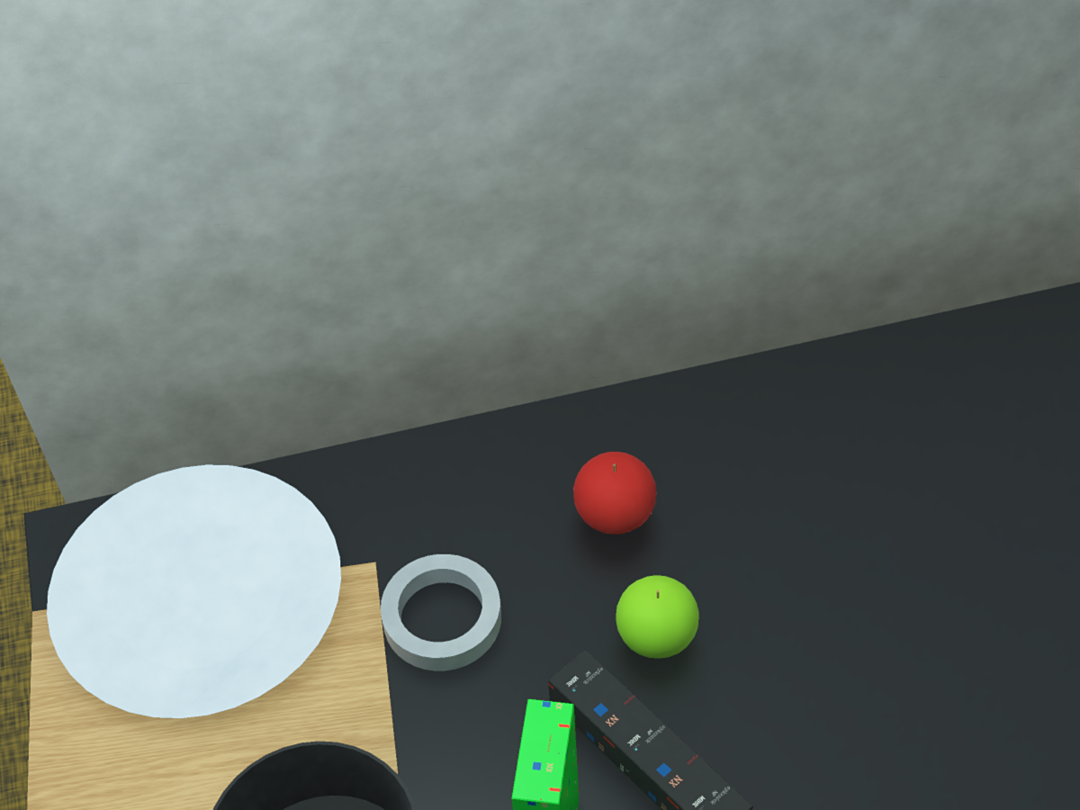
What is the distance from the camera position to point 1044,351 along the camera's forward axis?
5.915 feet

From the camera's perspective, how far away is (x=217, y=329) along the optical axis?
190.3cm

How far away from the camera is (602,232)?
6.327 ft

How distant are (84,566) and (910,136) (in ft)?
3.125

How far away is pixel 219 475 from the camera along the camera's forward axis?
5.682 ft

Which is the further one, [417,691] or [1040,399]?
[1040,399]

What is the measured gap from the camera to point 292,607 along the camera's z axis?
1651mm

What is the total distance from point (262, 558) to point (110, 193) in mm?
373

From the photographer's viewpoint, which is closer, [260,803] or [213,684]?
[260,803]

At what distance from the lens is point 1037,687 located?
5.195 ft

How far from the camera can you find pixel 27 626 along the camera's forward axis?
271.5cm

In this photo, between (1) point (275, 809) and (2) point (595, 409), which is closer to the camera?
(1) point (275, 809)

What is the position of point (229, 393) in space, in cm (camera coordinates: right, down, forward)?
(-33.9, -1.2, 198.9)

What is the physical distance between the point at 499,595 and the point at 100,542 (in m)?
0.381

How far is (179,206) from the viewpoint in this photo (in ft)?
5.748

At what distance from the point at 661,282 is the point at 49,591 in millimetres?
748

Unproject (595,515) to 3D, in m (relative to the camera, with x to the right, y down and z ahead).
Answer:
(0.050, 0.100, 1.653)
